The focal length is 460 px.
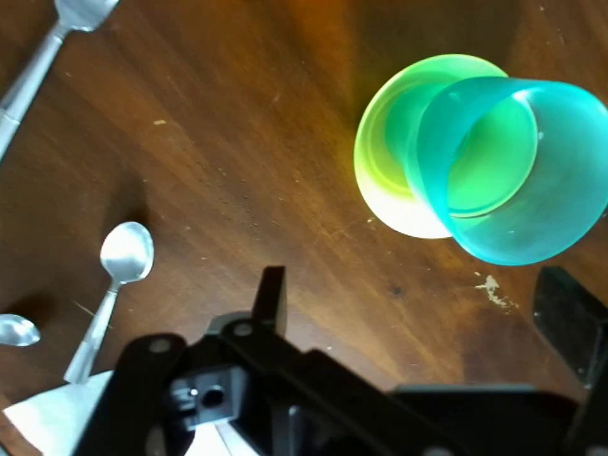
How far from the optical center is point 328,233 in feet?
1.193

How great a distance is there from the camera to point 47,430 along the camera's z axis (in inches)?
16.03

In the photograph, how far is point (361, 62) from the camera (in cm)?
31.7

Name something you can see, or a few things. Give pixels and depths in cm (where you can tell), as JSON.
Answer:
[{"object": "silver fork", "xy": [21, 94], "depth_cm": 30.5}, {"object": "yellow bowl", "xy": [382, 183], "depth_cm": 33.4}, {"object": "white napkin", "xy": [65, 405], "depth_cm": 39.9}, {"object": "green cup", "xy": [519, 171]}]

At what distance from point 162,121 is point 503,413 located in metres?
0.289

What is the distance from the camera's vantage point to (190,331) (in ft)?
1.264

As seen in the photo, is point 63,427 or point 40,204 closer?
point 40,204

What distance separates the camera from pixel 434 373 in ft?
1.419

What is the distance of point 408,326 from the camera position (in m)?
0.408

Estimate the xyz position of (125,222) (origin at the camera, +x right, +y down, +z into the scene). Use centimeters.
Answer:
(-12.4, -0.4, 33.0)

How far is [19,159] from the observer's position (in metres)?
0.321

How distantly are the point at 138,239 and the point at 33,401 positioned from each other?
0.181m

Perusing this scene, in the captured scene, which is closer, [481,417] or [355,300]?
[481,417]

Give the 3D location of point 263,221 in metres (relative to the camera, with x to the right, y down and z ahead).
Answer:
(-0.030, -0.005, 0.354)

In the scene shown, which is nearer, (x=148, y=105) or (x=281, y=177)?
(x=148, y=105)

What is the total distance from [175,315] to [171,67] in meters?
0.190

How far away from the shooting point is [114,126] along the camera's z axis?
12.52 inches

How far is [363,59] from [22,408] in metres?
0.389
